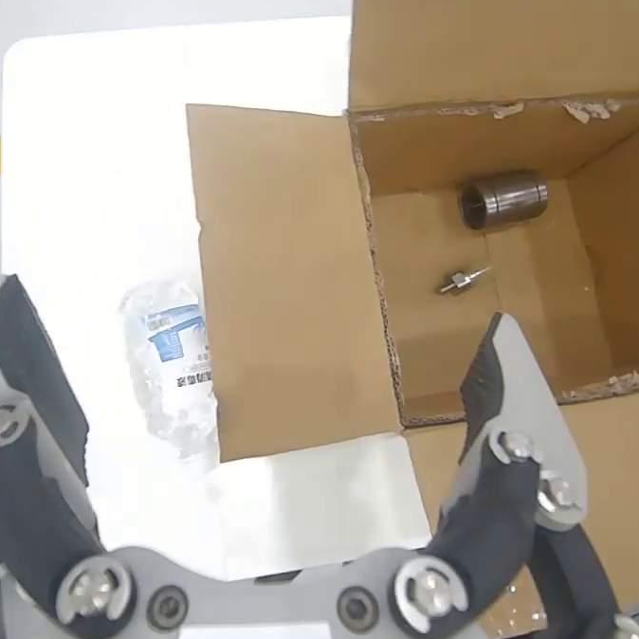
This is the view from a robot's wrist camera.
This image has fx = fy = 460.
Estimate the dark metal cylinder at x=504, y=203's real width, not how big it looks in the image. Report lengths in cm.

5.1cm.

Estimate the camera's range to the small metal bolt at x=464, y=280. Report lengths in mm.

462mm.

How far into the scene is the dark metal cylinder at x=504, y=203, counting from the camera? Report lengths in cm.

45.1cm.

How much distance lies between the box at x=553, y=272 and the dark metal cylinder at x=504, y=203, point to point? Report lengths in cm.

11.0cm.

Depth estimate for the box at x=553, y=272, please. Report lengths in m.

0.493m.

